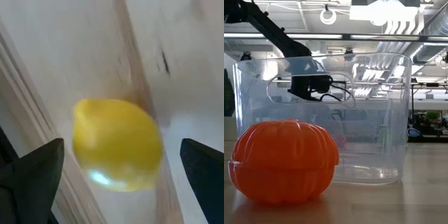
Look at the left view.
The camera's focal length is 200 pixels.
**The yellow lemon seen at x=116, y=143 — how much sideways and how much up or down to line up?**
left: 0.006 metres / up: 0.008 metres

